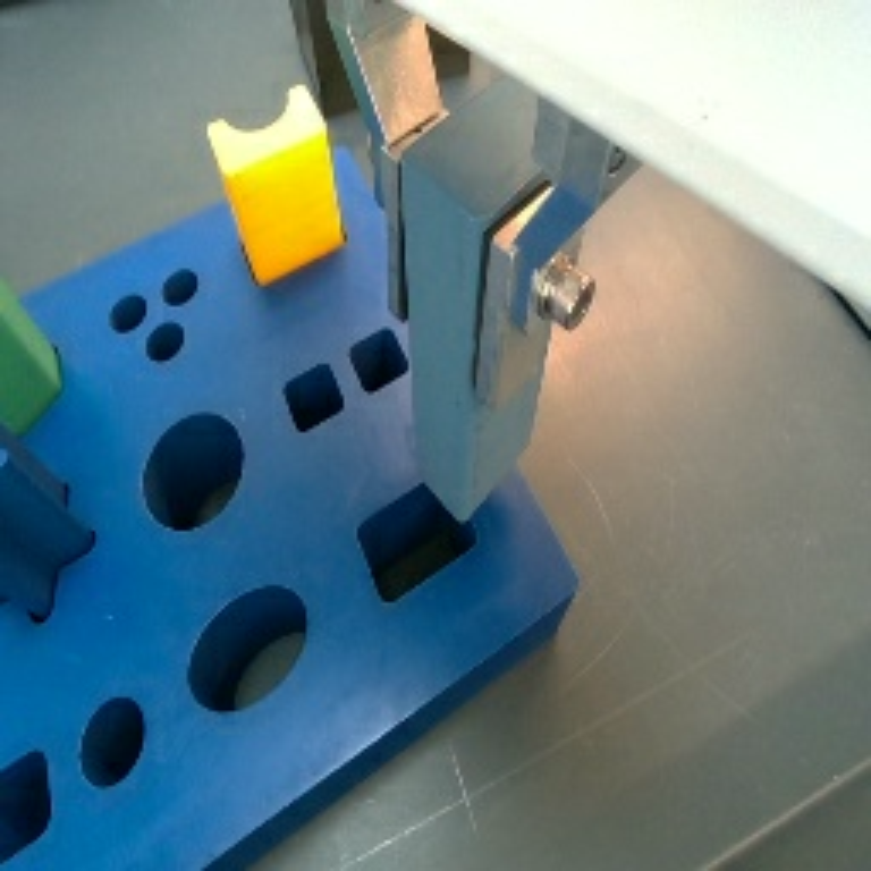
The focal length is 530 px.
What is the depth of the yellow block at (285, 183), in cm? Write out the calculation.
True size: about 4.9 cm
Edge pixels: (228, 203), (332, 168)
Size in pixels = sqrt((332 - 228)^2 + (203 - 168)^2) = 110 px
Distance = focal length * true size / size in pixels = 530 * 4.9 / 110 = 23.6 cm
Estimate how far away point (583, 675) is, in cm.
24.0
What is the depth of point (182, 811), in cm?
17.8
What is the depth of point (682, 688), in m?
0.236
